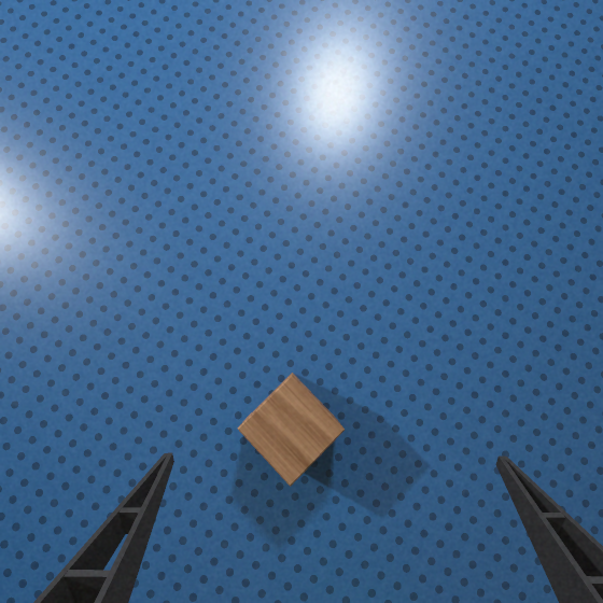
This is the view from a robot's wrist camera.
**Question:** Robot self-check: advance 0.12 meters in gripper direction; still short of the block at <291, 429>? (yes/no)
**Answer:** No

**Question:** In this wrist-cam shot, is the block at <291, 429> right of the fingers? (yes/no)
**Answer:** No

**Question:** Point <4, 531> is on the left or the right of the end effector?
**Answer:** For point <4, 531>, it's left.

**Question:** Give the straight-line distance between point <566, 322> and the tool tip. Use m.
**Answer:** The fingertips are 0.253 meters from point <566, 322>.

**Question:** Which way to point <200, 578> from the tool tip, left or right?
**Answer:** It's left for point <200, 578>.

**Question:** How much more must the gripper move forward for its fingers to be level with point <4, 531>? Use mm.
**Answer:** Roughly 69 millimeters ahead of the tips.

